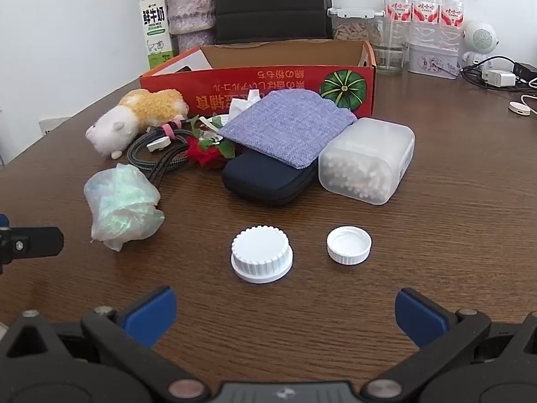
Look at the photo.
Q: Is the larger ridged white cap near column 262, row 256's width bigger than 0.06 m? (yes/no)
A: No.
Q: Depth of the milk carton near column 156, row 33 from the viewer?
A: 73.7 cm.
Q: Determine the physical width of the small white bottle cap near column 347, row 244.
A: 3.0 cm.
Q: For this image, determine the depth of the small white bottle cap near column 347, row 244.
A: 22.6 cm.
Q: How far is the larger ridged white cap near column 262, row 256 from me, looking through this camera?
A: 21.1 cm.
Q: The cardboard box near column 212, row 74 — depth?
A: 41.0 cm.
